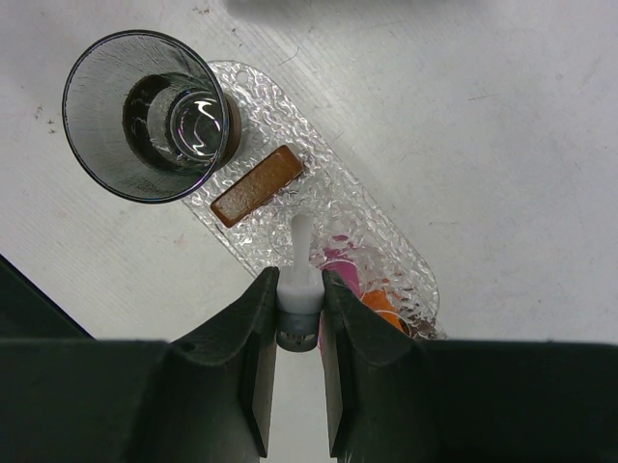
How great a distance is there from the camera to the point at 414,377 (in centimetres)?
4.3

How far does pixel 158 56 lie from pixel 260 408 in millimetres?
179

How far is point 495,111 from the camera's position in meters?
0.29

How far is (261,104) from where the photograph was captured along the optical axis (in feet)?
0.95

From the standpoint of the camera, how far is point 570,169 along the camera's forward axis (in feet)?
0.97

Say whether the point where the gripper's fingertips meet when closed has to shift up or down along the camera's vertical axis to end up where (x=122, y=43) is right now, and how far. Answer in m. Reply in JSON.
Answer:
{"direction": "up", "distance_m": 0.108}

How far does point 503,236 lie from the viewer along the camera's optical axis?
12.22 inches

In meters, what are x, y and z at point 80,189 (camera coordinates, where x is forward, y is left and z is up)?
(0.311, 0.187, 0.034)

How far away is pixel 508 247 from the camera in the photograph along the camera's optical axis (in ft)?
1.02

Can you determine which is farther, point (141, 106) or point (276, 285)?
point (141, 106)

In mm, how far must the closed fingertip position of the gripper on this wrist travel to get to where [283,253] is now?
168

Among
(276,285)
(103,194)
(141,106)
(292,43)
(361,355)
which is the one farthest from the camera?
(103,194)

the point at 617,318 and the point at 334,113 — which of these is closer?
the point at 334,113

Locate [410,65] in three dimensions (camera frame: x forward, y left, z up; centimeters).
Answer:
(28.2, -7.7, 12.3)

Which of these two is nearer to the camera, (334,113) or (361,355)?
(361,355)

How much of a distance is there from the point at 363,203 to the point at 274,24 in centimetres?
14.9

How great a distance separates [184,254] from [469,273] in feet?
0.79

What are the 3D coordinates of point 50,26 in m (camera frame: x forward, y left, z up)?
(0.282, 0.192, 0.153)

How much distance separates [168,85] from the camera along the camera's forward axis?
240 millimetres

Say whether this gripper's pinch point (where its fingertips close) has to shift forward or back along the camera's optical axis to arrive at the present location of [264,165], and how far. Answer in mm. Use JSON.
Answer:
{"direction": "forward", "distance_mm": 70}

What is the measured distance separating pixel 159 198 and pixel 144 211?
0.436ft

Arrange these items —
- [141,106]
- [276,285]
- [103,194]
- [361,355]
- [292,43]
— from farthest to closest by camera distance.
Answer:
1. [103,194]
2. [292,43]
3. [141,106]
4. [276,285]
5. [361,355]

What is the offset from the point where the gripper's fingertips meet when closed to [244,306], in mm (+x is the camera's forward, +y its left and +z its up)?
(-48, 14, -2)

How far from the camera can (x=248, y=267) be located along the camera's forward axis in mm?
323

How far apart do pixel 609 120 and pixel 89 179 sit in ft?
1.35

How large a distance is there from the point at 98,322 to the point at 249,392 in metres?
0.31

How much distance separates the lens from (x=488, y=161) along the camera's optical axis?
0.30 meters
